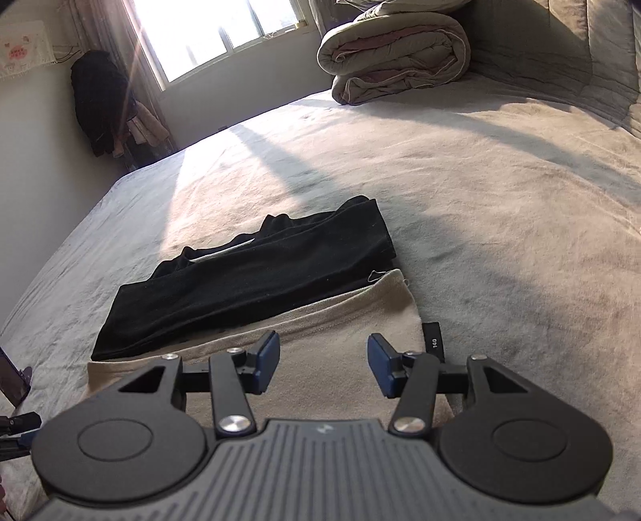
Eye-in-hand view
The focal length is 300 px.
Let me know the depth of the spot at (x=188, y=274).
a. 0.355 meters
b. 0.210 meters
a

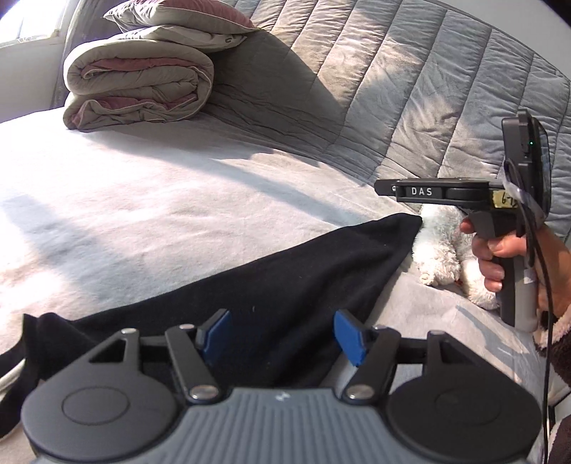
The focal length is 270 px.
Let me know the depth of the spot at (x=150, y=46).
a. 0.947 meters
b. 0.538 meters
b

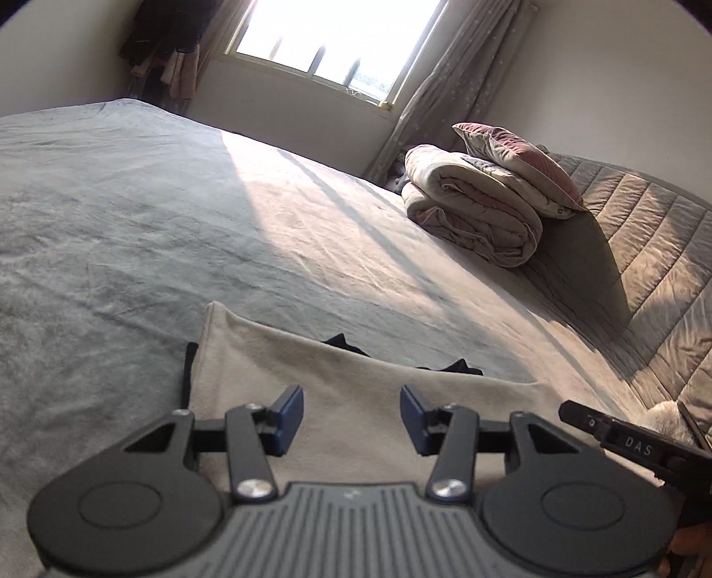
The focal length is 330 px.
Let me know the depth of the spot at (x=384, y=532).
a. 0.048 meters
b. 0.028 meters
a

